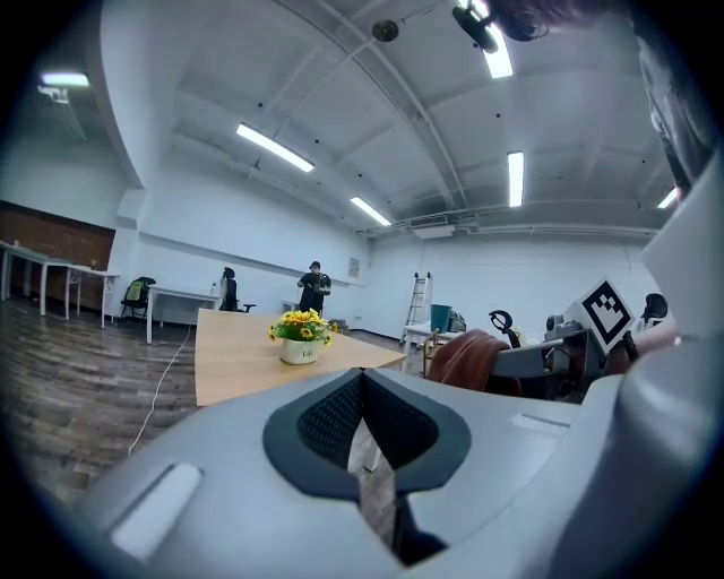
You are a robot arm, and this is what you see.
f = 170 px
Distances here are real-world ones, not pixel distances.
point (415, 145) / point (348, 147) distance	1.09 meters
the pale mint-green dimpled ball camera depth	Can't see any pale mint-green dimpled ball
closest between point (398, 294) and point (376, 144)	Point (376, 144)
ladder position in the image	(420, 301)
